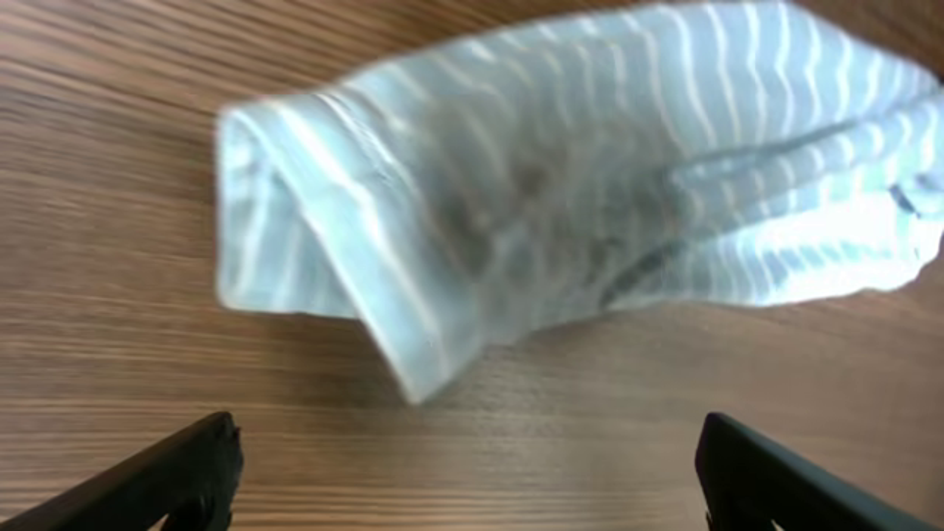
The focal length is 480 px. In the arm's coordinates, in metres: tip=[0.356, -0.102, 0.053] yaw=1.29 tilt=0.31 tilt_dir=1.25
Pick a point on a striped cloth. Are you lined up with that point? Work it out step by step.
Striped cloth: at (568, 168)
Spot straight below the gripper: (413, 298)
Offset right in the image ~ 0.049 m
Offset up in the image ~ 0.035 m
Image right, in the arm's axes = (cos(yaw), sin(yaw)) = (cos(1.29), sin(1.29)) = (0.277, 0.961)
Image up, in the arm's axes = (-sin(yaw), cos(yaw)) = (-0.961, 0.277)
Move = offset right * image right + offset up * image up = 0.049 * (0.277, 0.961) + 0.035 * (-0.961, 0.277) = (-0.020, 0.057) m
Target = tip + move = (0.356, -0.102) + (-0.020, 0.057) = (0.336, -0.045) m
Length of the move = sqrt((-0.020)**2 + 0.057**2) = 0.060 m
Lined up (within 0.02 m)? 0.060 >= 0.02, so no
